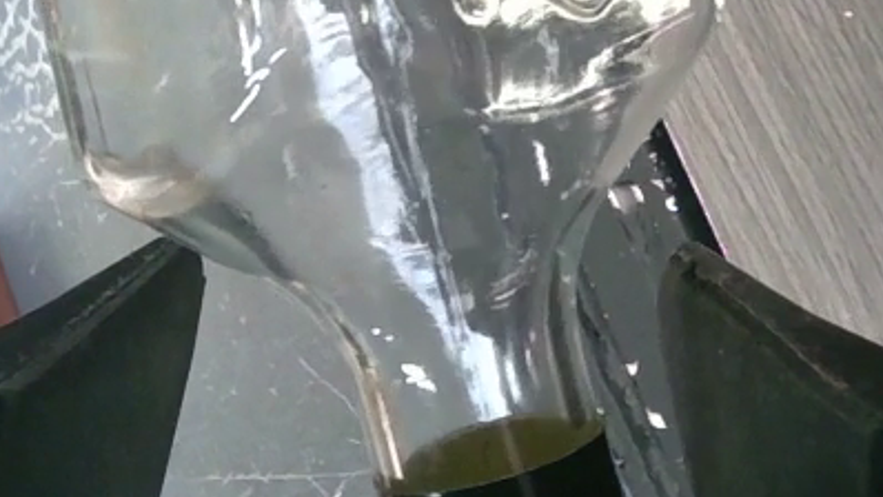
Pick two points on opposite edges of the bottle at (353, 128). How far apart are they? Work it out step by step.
Physical size ≈ 6.7 cm
Edges: (69, 128), (648, 128)
Size in pixels = 648 − 69 = 579 px
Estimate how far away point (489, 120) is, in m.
0.10
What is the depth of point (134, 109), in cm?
10.5
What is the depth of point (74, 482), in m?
0.10
